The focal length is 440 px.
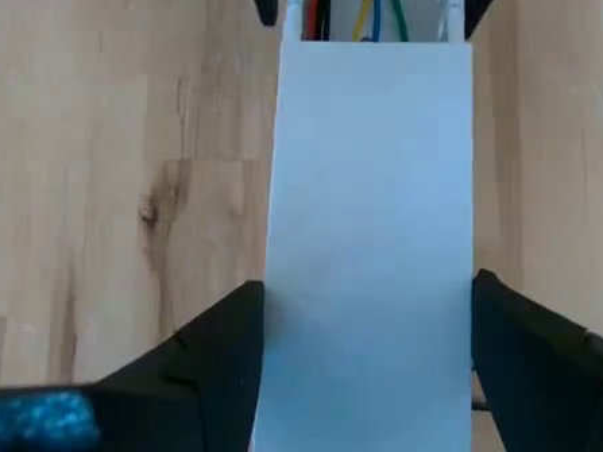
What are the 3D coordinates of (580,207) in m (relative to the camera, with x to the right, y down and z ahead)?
(0.101, -0.007, 0.152)

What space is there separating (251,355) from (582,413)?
57 millimetres

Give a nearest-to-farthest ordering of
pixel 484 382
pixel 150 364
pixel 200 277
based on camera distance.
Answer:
pixel 150 364
pixel 484 382
pixel 200 277

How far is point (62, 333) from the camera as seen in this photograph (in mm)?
152

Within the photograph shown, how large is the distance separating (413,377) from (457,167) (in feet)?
0.155

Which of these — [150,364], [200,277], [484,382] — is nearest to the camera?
[150,364]

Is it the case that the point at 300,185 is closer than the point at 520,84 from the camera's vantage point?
Yes

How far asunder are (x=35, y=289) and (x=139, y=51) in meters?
0.094

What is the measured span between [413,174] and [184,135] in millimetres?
96

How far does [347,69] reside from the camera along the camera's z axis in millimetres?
104

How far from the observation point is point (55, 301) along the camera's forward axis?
0.507 feet

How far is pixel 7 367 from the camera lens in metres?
0.151

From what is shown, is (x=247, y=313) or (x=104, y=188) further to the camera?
(x=104, y=188)

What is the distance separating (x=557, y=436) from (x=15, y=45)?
0.687ft

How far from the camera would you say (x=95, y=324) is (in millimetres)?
153

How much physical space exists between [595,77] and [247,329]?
0.538ft

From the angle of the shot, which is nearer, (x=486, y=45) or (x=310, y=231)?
(x=310, y=231)

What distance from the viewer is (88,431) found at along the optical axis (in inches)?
1.46

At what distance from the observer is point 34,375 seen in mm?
150

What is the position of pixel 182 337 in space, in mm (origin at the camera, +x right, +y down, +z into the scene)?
(-20, 19, 74)

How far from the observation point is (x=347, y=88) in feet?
0.339

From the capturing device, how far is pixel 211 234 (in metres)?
0.156

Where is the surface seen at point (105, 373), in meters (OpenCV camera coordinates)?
(-0.065, 0.049, 0.150)
